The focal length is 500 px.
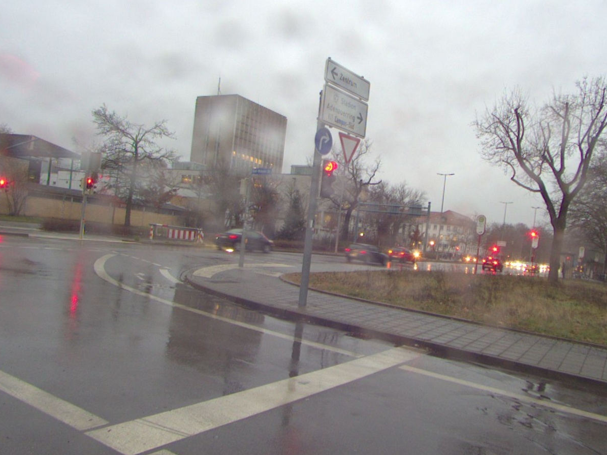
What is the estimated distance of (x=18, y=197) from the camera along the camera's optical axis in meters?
48.6

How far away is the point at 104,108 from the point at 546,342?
50.6 metres

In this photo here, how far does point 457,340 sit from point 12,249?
14.0 meters

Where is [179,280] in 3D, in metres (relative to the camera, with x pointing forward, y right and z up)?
(14.03, -3.42, -1.43)

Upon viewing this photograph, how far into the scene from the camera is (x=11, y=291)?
9.14 meters

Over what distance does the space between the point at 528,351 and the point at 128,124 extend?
172 feet

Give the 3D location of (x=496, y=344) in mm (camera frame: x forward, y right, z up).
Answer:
(8880, 3509, -2033)

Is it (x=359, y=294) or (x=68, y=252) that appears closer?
(x=359, y=294)

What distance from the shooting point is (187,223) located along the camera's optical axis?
7499cm

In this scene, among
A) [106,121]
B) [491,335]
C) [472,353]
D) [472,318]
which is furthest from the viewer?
[106,121]

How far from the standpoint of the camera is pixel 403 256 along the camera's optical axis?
4872 centimetres

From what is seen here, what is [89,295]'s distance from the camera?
9820 mm

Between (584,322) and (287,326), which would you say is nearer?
(287,326)

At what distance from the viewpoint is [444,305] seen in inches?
488

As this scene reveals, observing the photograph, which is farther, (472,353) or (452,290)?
(452,290)

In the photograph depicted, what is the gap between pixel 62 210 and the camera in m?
58.7

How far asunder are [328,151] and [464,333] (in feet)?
15.6

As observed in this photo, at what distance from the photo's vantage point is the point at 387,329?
365 inches

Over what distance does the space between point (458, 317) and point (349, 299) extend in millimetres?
2777

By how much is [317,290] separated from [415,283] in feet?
16.4

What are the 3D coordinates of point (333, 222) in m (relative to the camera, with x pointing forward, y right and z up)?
(68.00, 4.11, 0.66)

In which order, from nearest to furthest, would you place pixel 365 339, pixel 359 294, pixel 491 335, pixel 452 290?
pixel 365 339, pixel 491 335, pixel 359 294, pixel 452 290

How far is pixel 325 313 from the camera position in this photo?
1038cm
